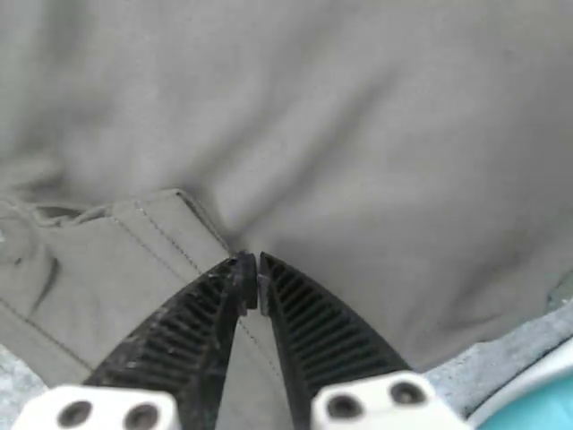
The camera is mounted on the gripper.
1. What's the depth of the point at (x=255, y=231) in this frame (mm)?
137 mm
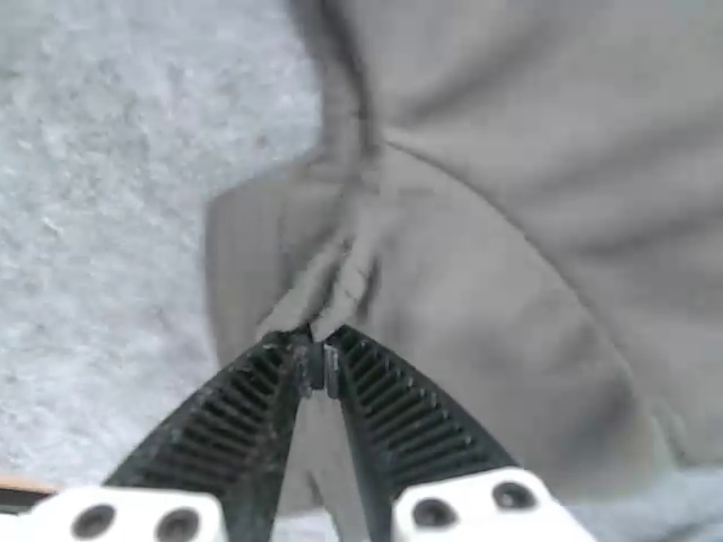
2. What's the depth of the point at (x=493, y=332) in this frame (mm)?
142 mm
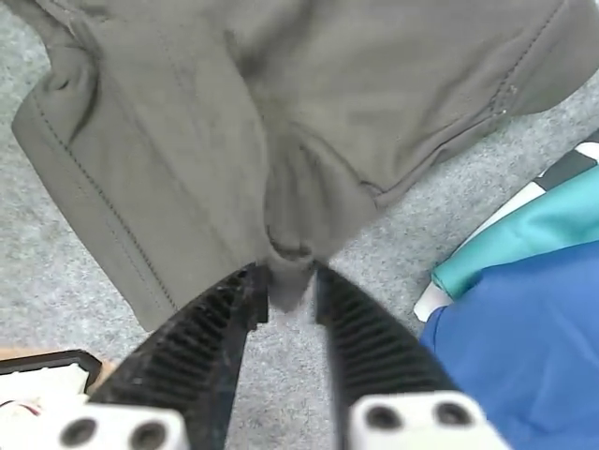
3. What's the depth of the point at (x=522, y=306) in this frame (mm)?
160 mm
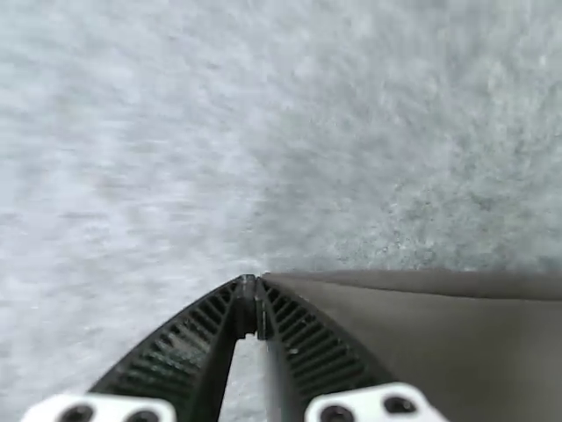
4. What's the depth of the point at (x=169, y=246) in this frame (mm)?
140 mm
